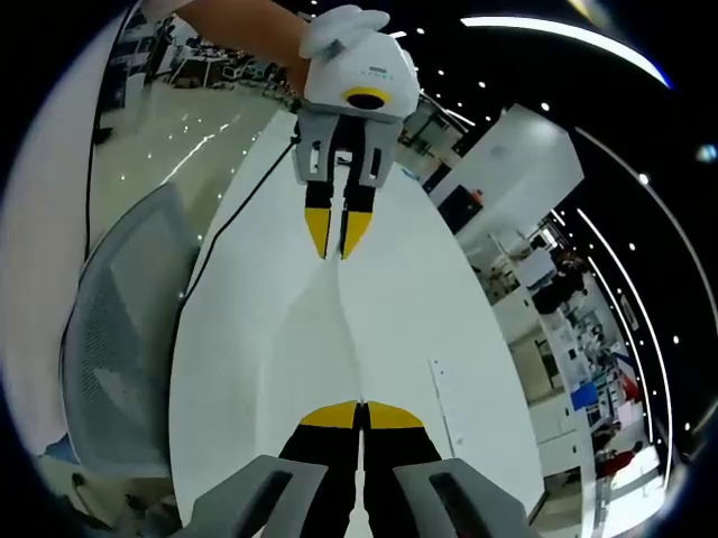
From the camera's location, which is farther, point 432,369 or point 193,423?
point 432,369

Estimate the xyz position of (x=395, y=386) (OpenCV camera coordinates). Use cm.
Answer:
(8.0, 21.5, 48.3)

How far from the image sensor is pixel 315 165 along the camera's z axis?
0.580 ft

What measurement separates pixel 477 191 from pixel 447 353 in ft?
9.400

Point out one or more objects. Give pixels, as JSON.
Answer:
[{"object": "black cable", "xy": [249, 197]}, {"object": "chair", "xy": [112, 325]}]

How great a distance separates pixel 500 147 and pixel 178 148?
424.2 centimetres

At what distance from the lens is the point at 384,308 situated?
24.07 inches

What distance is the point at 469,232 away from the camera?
9.628ft

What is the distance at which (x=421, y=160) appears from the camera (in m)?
4.977

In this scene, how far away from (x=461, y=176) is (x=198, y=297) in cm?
367.5

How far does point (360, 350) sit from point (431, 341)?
0.826ft

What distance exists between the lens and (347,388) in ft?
1.378

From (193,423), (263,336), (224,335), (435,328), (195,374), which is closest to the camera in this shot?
(193,423)

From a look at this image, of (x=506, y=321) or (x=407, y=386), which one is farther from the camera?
(x=506, y=321)

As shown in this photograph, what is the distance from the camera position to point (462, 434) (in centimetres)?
49.0

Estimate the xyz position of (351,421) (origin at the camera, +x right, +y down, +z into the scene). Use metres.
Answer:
(-0.003, 0.053, 0.083)

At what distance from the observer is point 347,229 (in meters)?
0.211

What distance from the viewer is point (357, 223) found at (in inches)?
8.26
